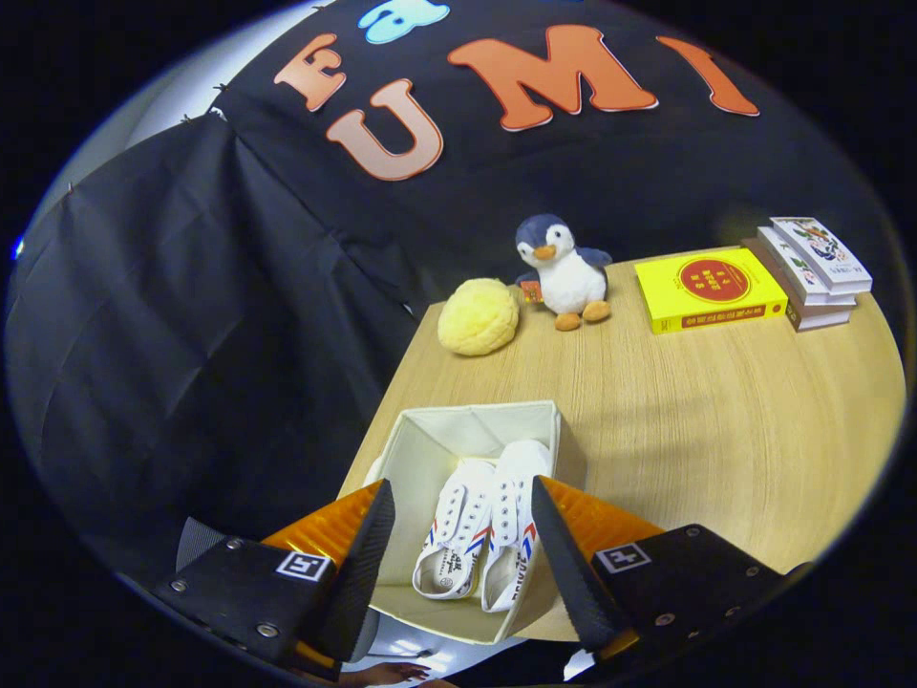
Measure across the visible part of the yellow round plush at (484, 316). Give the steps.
Real span ≈ 14.8 cm
Edge pixels: (439, 316), (518, 316)
Apparent span = 518 − 439 = 79 px
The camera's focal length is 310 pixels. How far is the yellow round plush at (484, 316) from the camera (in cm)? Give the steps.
Depth = focal length × real span / apparent span = 310 × 14.8 / 79 = 58.1 cm
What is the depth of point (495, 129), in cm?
51.5
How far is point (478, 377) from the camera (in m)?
0.586
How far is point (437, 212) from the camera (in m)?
0.794
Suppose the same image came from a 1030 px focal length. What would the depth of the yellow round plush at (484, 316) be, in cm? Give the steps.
Depth = focal length × real span / apparent span = 1030 × 14.8 / 79 = 193.0 cm
